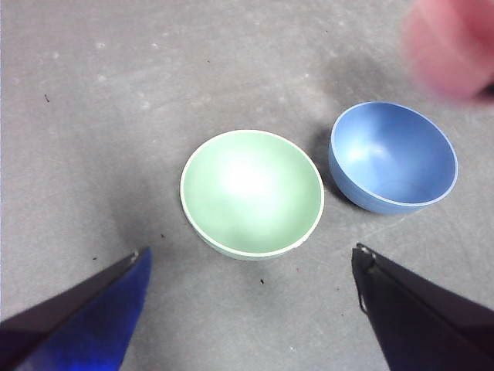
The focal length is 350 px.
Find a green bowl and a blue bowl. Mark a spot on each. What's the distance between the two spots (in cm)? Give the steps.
Green bowl: at (252, 193), depth ≈ 43.3 cm
Blue bowl: at (394, 159), depth ≈ 47.0 cm
Gap across the image ≈ 19.6 cm
Depth gap = 47.0 - 43.3 = 3.7 cm
Straight-line distance = √(gap across the image² + depth gap²) = √(19.6² + 3.7²) = 19.9 cm
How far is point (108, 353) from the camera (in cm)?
10.1
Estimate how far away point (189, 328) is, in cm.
36.0
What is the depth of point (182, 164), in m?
0.46
